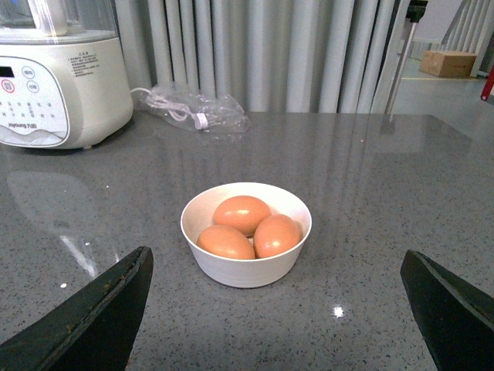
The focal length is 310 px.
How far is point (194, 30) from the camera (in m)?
0.637
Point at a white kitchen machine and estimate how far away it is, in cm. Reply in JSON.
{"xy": [65, 98], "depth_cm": 44.2}
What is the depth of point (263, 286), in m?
0.270
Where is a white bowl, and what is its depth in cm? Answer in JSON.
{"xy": [232, 272], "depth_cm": 24.6}
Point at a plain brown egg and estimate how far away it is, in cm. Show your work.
Pixel: (224, 241)
Opposite edges: (201, 233), (253, 250)
Size in pixels = √((253 - 201)² + (250 - 233)²) = 55 px
True size ≈ 4.8 cm
Depth = focal length × true size / size in pixels = 310 × 4.8 / 55 = 27.1 cm
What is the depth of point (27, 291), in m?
0.263
